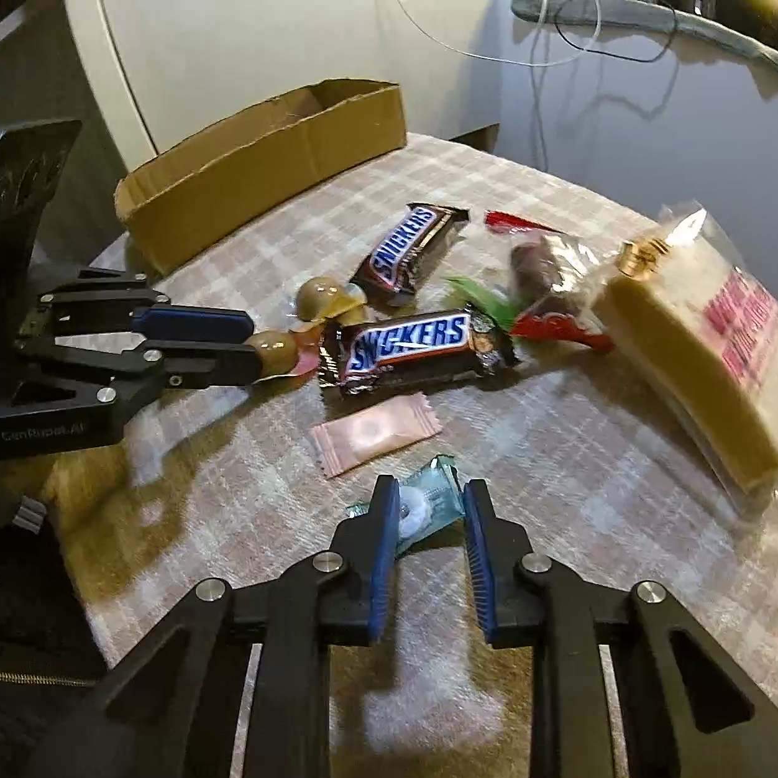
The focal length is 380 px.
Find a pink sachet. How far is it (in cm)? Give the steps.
Pixel: (349, 441)
Opposite edges: (318, 454), (430, 407)
Apparent span = sqrt((430 - 318)**2 + (454 - 407)**2) = 121 px
Actual span ~ 4.8 cm
Distance from the camera = focal length * actual span / apparent span = 380 * 4.8 / 121 = 15.1 cm
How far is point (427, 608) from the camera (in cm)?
11.2
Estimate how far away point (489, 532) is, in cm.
9.1
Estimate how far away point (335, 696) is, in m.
0.096
